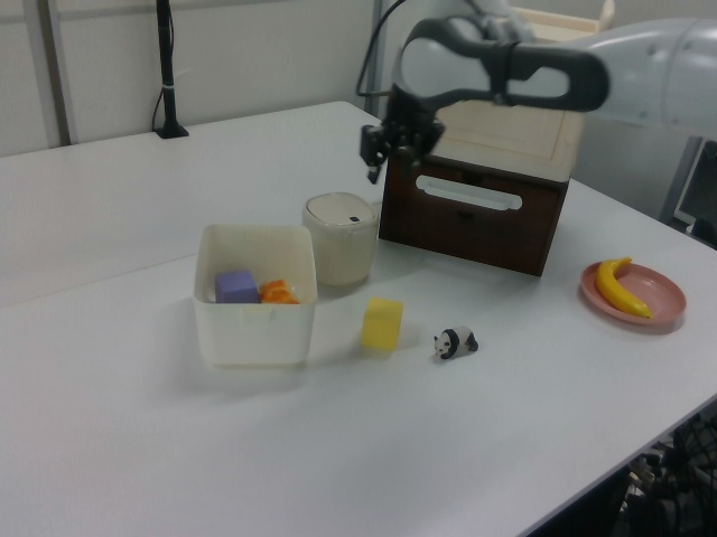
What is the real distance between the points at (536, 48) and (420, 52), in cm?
13.4
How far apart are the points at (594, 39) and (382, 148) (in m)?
0.41
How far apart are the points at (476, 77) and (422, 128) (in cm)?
24.1
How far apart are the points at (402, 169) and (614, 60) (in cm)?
47.9
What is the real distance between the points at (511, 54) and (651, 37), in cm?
13.3
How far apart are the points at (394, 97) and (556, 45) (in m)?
0.31
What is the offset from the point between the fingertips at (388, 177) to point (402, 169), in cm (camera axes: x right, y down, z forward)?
2.4, -1.4, 1.2
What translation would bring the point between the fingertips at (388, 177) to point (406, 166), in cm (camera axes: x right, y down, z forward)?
2.9, -1.8, 0.2
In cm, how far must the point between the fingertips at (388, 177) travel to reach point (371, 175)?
4.4
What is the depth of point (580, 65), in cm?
66.2
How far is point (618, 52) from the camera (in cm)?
65.4
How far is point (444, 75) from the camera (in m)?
0.76
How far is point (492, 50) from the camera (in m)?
0.72
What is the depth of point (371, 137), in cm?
98.1
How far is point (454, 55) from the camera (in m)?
0.75
